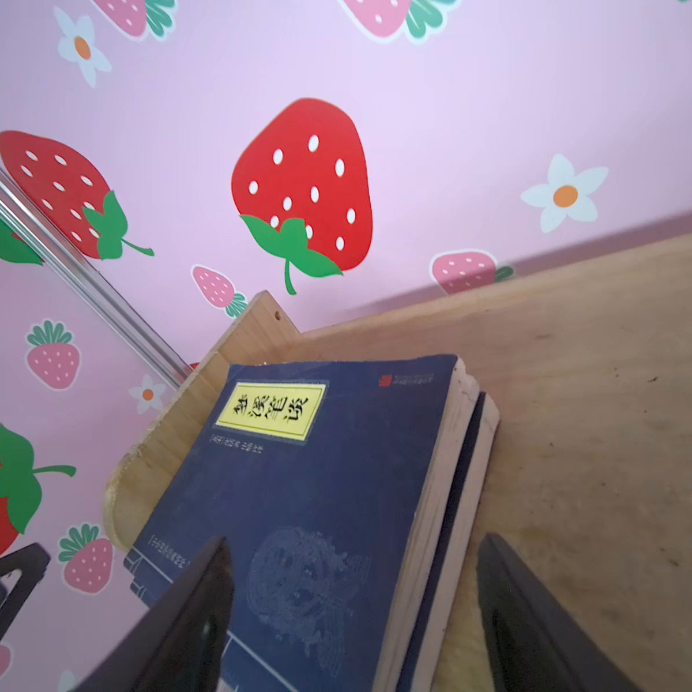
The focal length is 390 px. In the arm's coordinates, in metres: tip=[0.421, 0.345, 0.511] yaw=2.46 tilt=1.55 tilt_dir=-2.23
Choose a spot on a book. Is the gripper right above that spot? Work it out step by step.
Book: pixel (316, 472)
Going straight down, the gripper lands at: (455, 674)
Gap right in the picture ≈ -0.036 m
Gap up in the picture ≈ 0.068 m
Picture right, in the arm's axes = (cos(yaw), sin(yaw)) = (cos(2.46), sin(2.46)) = (-0.777, 0.630)
Picture up, in the arm's axes = (-sin(yaw), cos(yaw)) = (-0.630, -0.777)
Move = gap right × picture right + gap up × picture up = -0.036 × (-0.777, 0.630) + 0.068 × (-0.630, -0.777) = (-0.015, -0.076) m
New position = tip + move = (0.421, 0.345) + (-0.015, -0.076) = (0.406, 0.269) m
Length of the move = √((-0.015)² + (-0.076)²) = 0.077 m
Lined up (within 0.02 m)? 0.077 ≥ 0.02, so no
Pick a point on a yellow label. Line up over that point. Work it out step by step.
Yellow label: pixel (274, 409)
Going straight down, the gripper lands at: (455, 674)
Gap right in the picture ≈ -0.063 m
Gap up in the picture ≈ 0.117 m
Picture right, in the arm's axes = (cos(yaw), sin(yaw)) = (cos(2.46), sin(2.46)) = (-0.777, 0.630)
Picture up, in the arm's axes = (-sin(yaw), cos(yaw)) = (-0.630, -0.777)
Move = gap right × picture right + gap up × picture up = -0.063 × (-0.777, 0.630) + 0.117 × (-0.630, -0.777) = (-0.025, -0.131) m
New position = tip + move = (0.421, 0.345) + (-0.025, -0.131) = (0.396, 0.214) m
Length of the move = √((-0.025)² + (-0.131)²) = 0.133 m
Lined up to begin with (within 0.02 m)? 0.133 ≥ 0.02, so no
